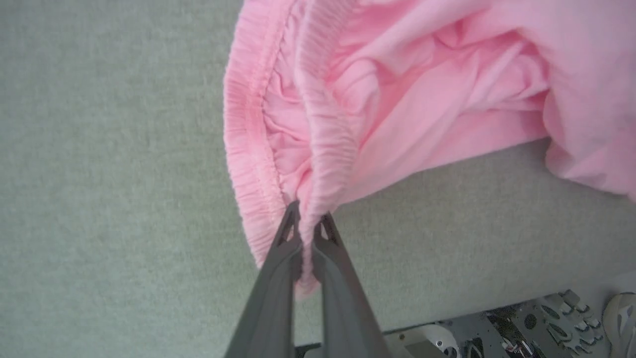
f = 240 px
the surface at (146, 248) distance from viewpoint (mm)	134
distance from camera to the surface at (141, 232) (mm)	133
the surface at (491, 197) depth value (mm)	157
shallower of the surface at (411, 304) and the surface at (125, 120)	surface at (125, 120)
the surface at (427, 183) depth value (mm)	152
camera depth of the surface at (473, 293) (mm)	166
